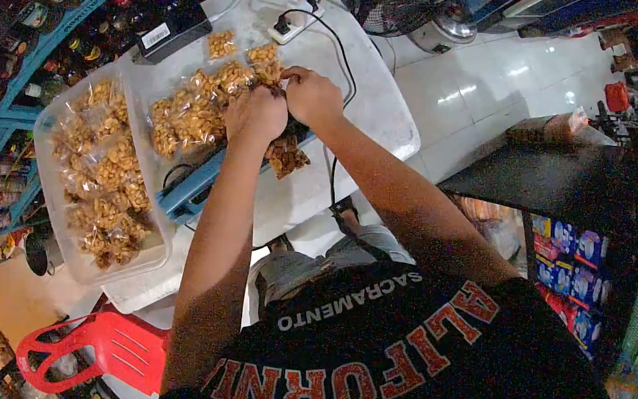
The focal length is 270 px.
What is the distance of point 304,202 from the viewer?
1.544ft

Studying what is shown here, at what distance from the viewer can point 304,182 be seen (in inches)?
18.09

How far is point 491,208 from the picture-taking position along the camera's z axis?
2.993ft

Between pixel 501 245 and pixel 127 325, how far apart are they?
5.110 feet

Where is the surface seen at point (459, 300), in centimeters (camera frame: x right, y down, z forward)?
(9.1, 6.1, 14.9)

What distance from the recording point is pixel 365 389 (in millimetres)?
130

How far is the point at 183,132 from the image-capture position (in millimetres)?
396

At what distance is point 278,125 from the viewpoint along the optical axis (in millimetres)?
312

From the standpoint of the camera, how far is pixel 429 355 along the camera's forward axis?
12.8cm

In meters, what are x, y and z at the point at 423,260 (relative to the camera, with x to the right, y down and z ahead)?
(0.107, 0.059, 0.256)

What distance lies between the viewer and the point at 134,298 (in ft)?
1.437

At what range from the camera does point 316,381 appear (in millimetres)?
138

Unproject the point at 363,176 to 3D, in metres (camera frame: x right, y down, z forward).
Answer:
(0.048, -0.025, 0.289)
